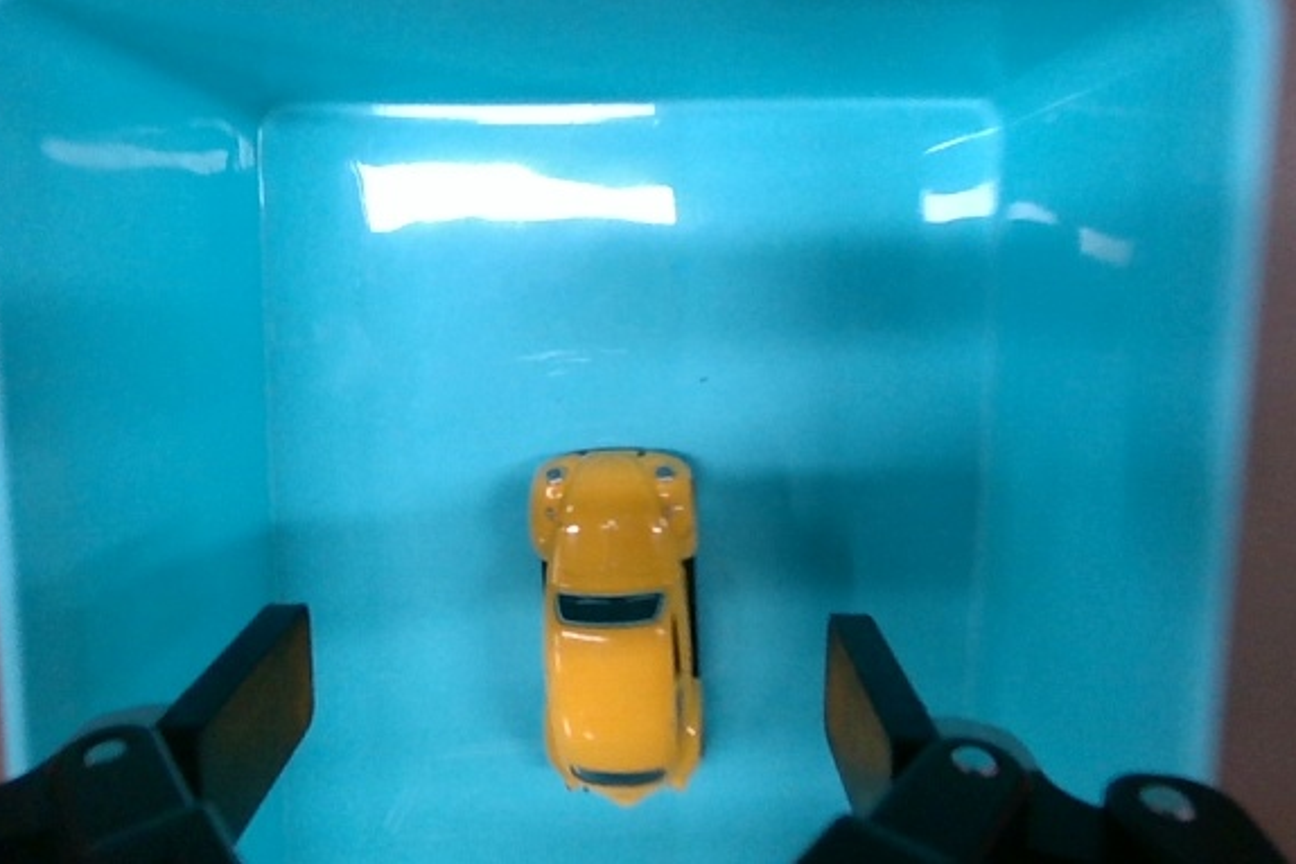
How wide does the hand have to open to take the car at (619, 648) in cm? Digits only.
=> 4.3
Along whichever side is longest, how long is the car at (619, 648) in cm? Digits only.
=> 10.1
